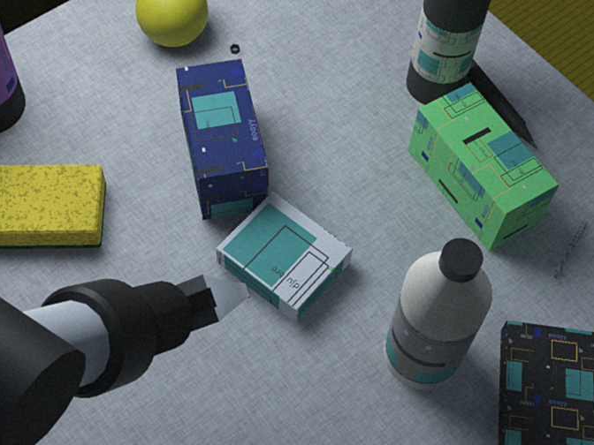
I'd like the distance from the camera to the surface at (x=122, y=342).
56.2 centimetres
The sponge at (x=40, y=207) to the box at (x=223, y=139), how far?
18.0 centimetres
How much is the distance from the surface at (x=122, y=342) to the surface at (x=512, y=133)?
46.5 centimetres
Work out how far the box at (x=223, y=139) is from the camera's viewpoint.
86.3 centimetres
